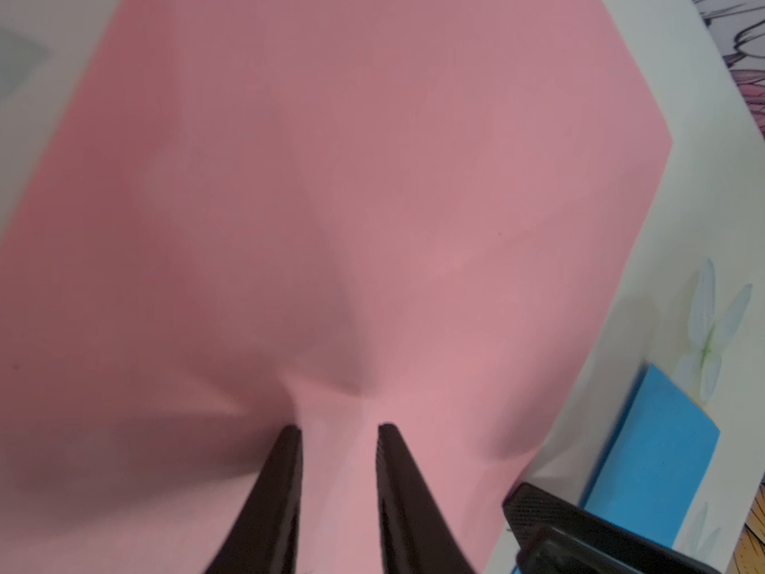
Along the approach axis only, how far from the fingertips to the pink sheet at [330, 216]?
19 mm.
Determine, in the wrist camera frame, whether the TCP must shift up or down to point straight at the pink sheet.
(A) up (B) down
A
Compute the lateral displacement of the pink sheet from the center of the fingertips.
Left 3 mm.
